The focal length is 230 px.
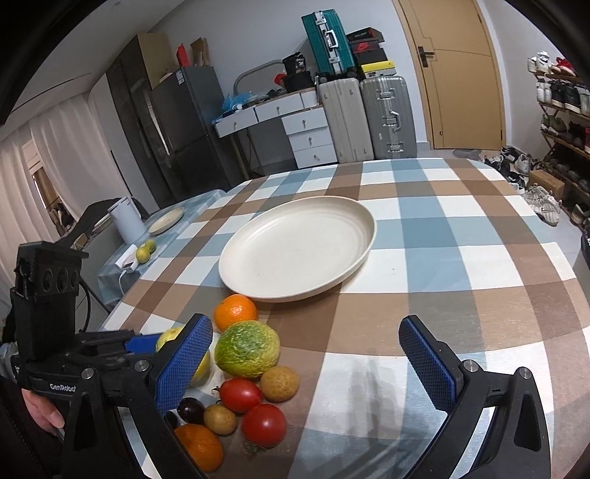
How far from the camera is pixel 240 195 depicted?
56.7cm

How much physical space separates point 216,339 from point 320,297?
4.86 inches

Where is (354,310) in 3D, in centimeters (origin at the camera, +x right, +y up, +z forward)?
(4.6, -5.2, 20.7)

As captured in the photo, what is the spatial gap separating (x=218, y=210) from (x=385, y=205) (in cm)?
39.1

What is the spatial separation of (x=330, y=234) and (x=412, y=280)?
0.133m

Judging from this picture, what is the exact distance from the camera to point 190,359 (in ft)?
0.270

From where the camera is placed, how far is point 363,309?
20.6cm

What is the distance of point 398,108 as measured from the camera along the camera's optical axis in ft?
4.551

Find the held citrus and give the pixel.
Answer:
(168, 337)

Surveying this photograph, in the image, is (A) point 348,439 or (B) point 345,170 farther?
(B) point 345,170

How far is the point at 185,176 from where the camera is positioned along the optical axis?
7.647ft

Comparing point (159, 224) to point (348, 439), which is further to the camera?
point (159, 224)

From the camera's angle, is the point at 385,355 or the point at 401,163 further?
the point at 401,163

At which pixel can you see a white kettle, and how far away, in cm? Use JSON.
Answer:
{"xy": [125, 221], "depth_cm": 90.9}

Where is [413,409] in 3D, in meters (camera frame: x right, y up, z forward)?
(0.077, -0.110, 0.120)

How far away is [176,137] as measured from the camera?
1.995 metres

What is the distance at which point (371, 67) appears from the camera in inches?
51.63

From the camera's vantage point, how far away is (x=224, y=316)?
19.3 centimetres

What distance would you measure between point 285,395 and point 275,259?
186 millimetres

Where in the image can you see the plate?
[363, 236]
